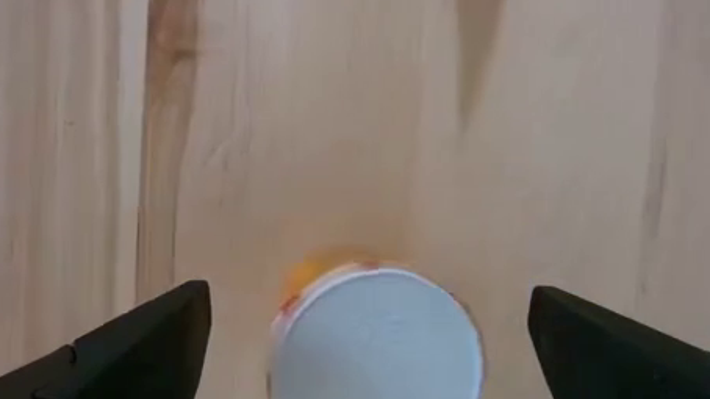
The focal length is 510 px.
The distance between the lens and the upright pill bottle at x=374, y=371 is 4 in.
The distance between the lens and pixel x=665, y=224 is 8 in.
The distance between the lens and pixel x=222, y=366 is 6 in.
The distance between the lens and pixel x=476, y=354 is 4 in.
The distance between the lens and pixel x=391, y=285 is 4 in.
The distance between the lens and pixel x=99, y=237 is 6 in.
